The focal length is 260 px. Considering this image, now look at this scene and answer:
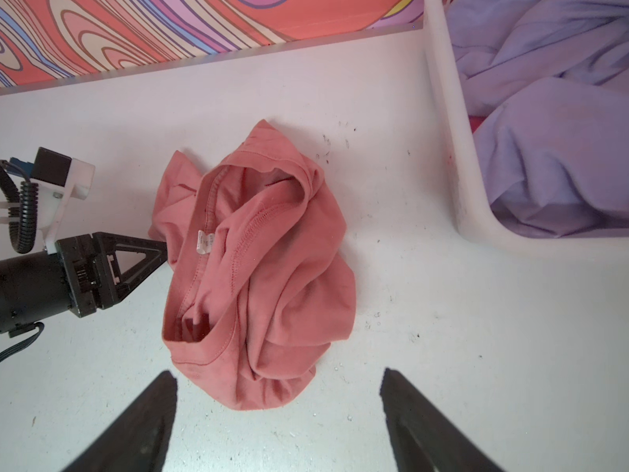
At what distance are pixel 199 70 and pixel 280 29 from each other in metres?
0.141

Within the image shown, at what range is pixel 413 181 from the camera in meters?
0.329

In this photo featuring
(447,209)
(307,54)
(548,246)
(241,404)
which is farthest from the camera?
(307,54)

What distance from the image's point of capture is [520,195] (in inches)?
10.42

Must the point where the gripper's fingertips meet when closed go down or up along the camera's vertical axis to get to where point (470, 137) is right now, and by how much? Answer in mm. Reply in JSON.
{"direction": "up", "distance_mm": 120}

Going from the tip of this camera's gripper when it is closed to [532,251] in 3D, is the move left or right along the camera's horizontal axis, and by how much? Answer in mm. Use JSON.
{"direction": "right", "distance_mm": 157}

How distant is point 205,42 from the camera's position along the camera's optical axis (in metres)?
0.414

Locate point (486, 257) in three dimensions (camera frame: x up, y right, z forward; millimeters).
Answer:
(-20, 173, 301)

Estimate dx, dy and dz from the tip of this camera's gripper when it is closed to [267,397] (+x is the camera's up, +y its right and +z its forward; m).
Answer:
(-0.087, -0.029, 0.143)

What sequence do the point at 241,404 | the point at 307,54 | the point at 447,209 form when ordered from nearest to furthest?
the point at 241,404 < the point at 447,209 < the point at 307,54

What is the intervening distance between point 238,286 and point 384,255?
0.569 feet

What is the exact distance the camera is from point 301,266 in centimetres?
21.8

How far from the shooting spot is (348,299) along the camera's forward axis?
253 millimetres

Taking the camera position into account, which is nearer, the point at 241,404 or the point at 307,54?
the point at 241,404

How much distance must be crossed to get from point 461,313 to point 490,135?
15.9 centimetres

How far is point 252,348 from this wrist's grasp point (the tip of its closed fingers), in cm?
12.0

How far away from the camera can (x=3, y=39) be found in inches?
14.78

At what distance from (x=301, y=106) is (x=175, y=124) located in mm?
192

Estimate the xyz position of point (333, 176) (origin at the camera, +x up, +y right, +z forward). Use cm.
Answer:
(7.0, 2.0, 33.7)

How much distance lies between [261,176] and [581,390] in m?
0.349

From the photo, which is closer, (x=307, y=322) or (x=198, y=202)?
(x=307, y=322)

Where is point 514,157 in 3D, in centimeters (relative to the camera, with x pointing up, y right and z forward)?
(6.3, 16.8, 25.4)

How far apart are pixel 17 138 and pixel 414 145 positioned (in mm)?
640

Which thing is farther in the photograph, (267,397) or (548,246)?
(267,397)

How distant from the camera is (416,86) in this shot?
365mm

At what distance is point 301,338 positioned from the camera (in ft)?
0.704

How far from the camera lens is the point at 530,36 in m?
0.292
